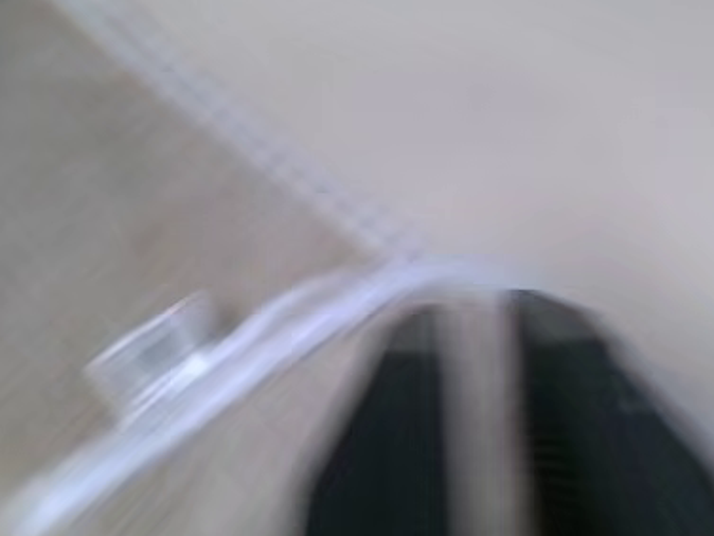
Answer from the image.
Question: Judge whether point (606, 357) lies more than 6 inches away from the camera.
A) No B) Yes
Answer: A)

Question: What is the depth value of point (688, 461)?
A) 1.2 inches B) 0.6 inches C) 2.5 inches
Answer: C)

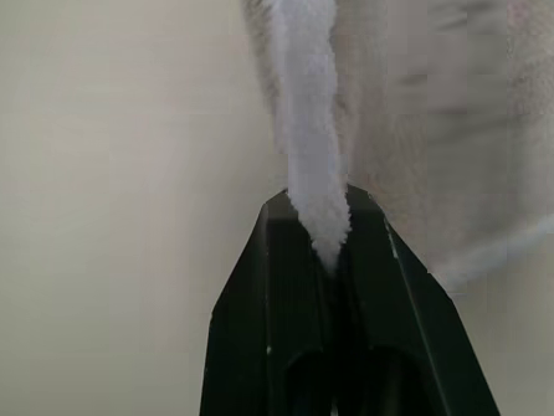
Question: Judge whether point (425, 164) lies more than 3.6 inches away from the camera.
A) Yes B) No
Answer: A)

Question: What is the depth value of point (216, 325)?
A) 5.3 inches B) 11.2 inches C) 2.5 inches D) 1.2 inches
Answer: C)

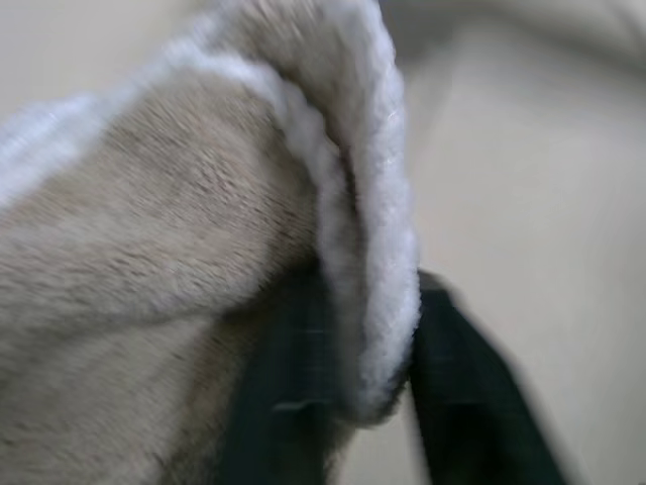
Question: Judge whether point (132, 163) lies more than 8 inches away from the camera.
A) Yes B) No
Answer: B)

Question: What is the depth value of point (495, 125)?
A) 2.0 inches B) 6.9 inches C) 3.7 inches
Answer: B)

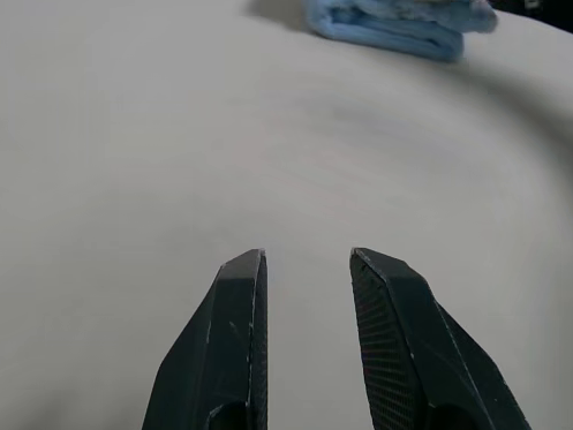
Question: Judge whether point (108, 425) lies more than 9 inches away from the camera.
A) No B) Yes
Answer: A)

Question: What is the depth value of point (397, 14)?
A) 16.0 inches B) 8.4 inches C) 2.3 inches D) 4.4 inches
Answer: A)

